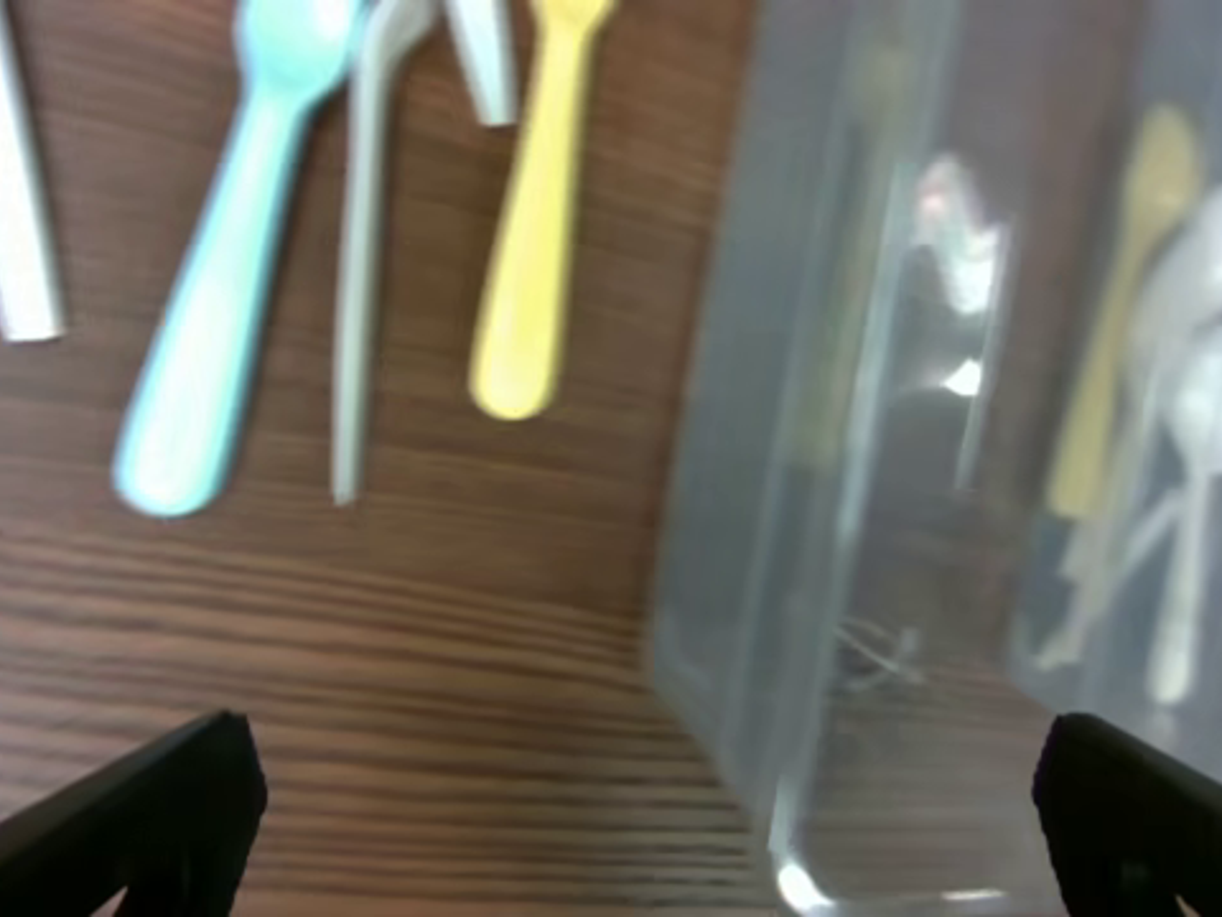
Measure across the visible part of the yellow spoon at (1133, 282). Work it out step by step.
Physical size ≈ 16.4 cm
Edge pixels: (1067, 518), (1182, 114)
Size in the image = √((1182 - 1067)² + (518 - 114)²) = 420 px
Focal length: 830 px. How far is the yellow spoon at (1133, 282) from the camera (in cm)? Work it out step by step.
Depth = focal length · physical size / size in the image = 830 · 16.4 / 420 = 32.4 cm
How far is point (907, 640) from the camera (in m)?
0.30
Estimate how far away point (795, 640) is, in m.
0.28
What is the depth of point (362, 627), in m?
0.22
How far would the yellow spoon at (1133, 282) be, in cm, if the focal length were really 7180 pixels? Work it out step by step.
Depth = focal length · physical size / size in the image = 7180 · 16.4 / 420 = 280.4 cm
